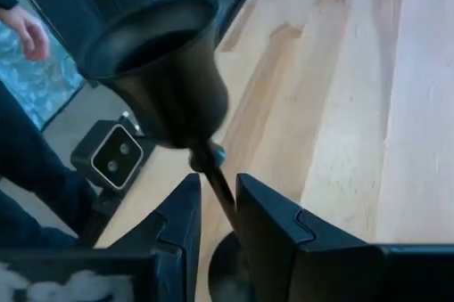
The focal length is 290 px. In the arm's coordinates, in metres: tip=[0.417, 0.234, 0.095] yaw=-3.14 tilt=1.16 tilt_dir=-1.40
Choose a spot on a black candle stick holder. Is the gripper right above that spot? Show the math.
Black candle stick holder: at (158, 70)
Going straight down, the gripper lands at: (224, 190)
Gap right in the picture ~ 0.008 m (measured in the arm's xy plane; from this camera angle, the point appears left of the landing spot)
Gap up in the picture ~ -0.019 m (measured in the arm's xy plane; from this camera angle, the point appears above the landing spot)
Picture right, in the arm's axes = (cos(yaw), sin(yaw)) = (cos(-3.14), sin(-3.14)) = (-1.000, -0.002)
Picture up, in the arm's axes = (-sin(yaw), cos(yaw)) = (0.002, -1.000)
Move = gap right * picture right + gap up * picture up = 0.008 * (-1.000, -0.002) + (-0.019) * (0.002, -1.000) = (-0.008, 0.019) m
New position = tip + move = (0.417, 0.234) + (-0.008, 0.019) = (0.409, 0.253) m
Length of the move = sqrt((-0.008)**2 + 0.019**2) = 0.021 m
Lined up (within 0.02 m)? 0.021 >= 0.02, so no
